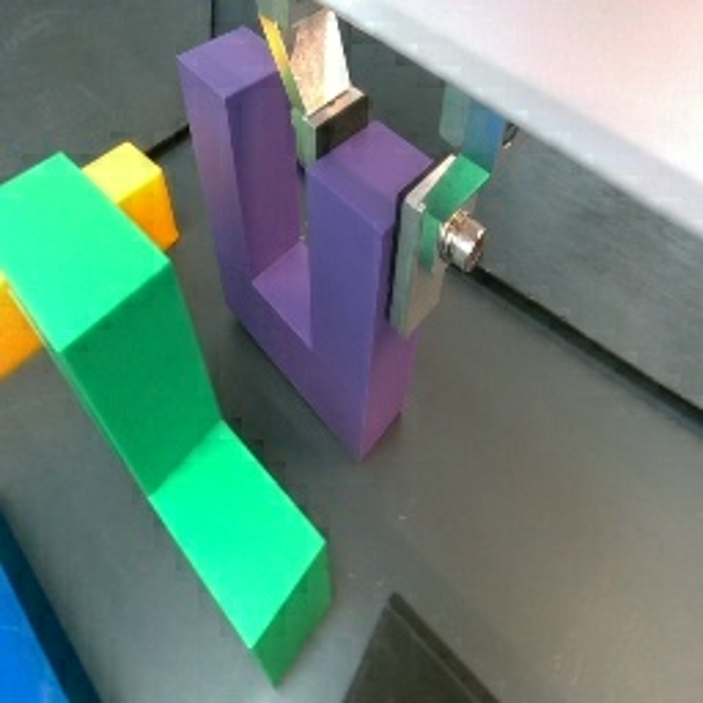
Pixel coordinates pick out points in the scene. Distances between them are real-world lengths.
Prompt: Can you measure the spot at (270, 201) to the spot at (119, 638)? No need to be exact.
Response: 14 centimetres

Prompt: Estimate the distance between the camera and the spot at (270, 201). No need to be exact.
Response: 18 centimetres

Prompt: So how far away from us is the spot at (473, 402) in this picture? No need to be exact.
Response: 21 centimetres

